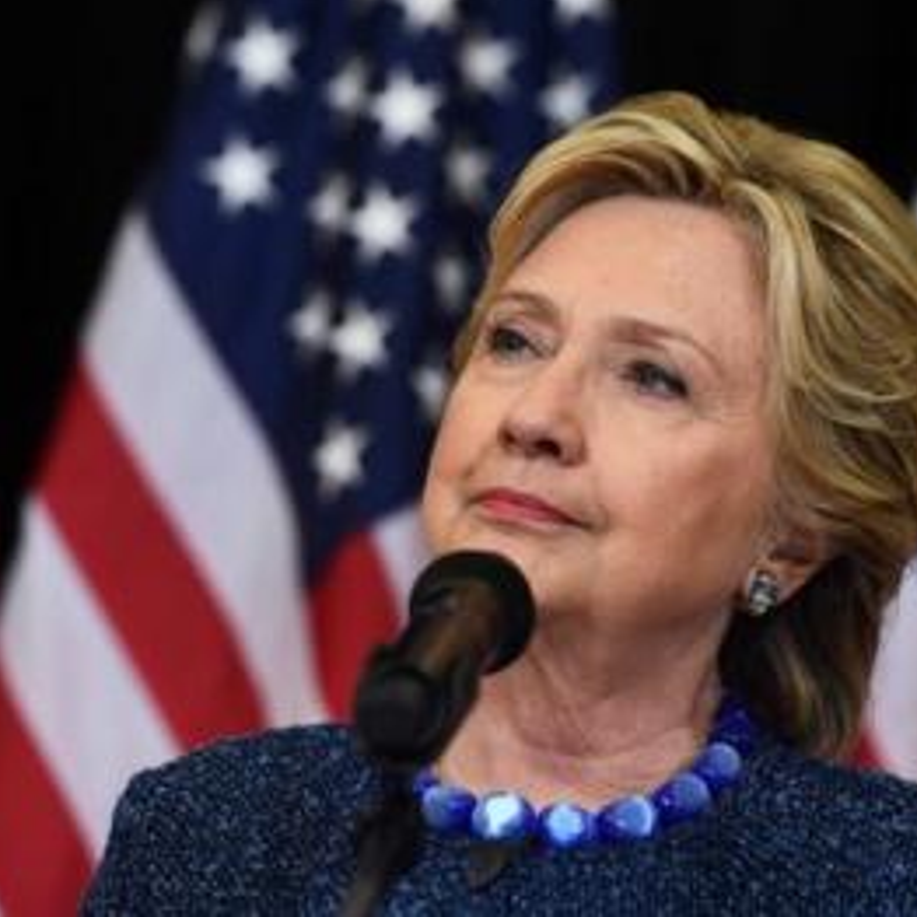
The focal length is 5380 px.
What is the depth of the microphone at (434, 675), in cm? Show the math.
Edges: (502, 556), (383, 766)
True size parallel to the image plane ≈ 12.9 cm
Size in pixels = √((502 − 383)² + (766 − 556)²) = 241 px
Depth = focal length × true size ÷ size in pixels = 5380 × 12.9 ÷ 241 = 288.0 cm
